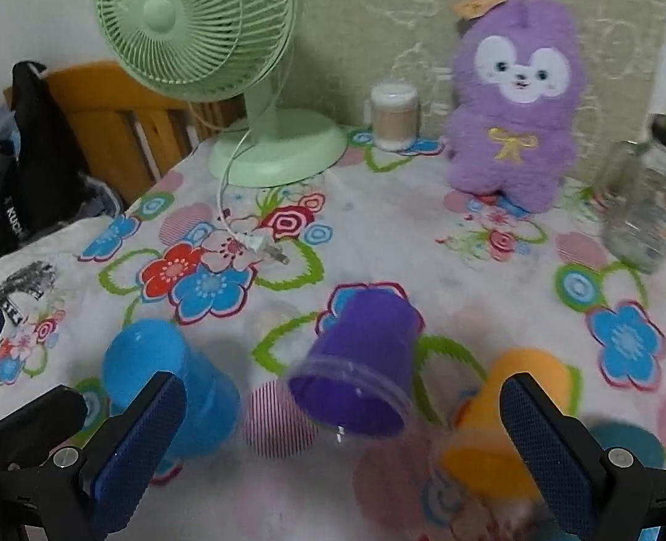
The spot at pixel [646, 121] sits 30 centimetres from the camera.
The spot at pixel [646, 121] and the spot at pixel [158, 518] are 58 centimetres apart.
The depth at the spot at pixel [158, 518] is 18 centimetres.
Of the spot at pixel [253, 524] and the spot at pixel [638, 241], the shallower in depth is the spot at pixel [253, 524].
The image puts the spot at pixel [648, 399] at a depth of 20 centimetres.
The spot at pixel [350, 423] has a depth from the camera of 22 centimetres.
